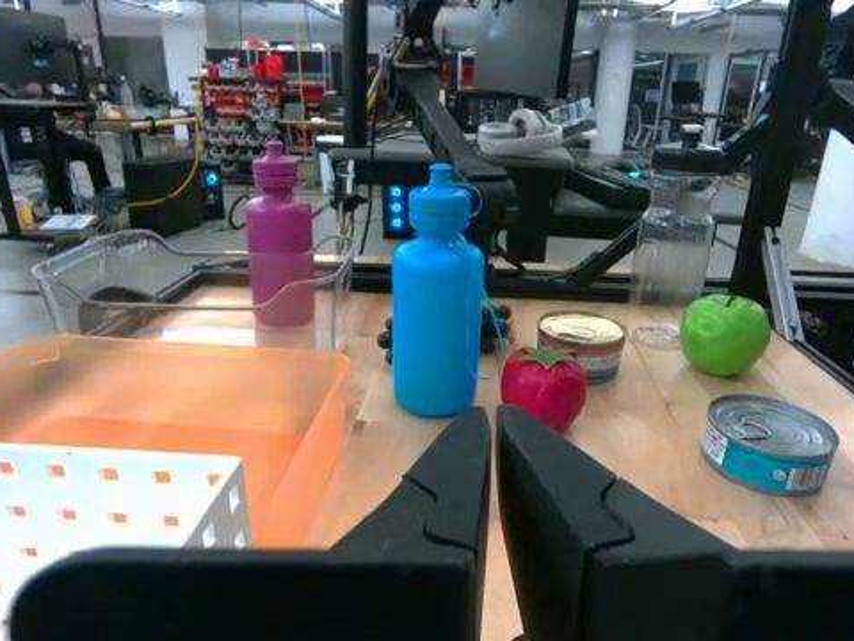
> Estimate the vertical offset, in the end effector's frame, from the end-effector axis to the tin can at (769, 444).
15.5 cm down
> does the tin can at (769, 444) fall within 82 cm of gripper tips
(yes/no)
Yes
